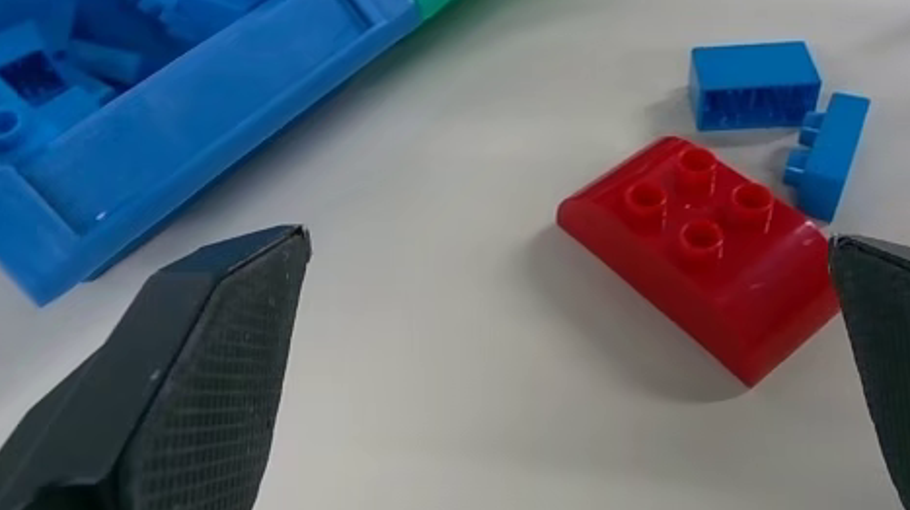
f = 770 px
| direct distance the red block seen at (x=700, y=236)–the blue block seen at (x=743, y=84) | 6.1 cm |
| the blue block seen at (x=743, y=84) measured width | 2.3 cm |
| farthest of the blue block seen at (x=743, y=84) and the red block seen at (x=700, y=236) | The blue block |
